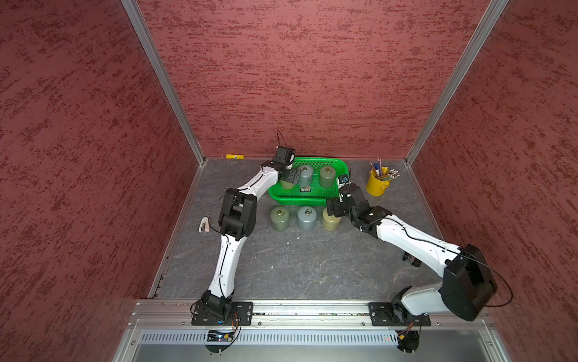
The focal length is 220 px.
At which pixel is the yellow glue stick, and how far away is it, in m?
(236, 156), 1.246 m
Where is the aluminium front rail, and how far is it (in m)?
(271, 324), 0.744 m
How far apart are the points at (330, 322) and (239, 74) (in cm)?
99.4
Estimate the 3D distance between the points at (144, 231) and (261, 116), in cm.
68.3
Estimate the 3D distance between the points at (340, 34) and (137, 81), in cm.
74.1
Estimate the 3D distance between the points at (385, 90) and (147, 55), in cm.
96.0
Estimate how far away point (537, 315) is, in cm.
60.9
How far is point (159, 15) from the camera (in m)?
0.749
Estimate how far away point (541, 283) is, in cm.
59.7
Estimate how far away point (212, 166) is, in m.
1.199
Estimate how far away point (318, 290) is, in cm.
80.4
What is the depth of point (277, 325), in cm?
74.4
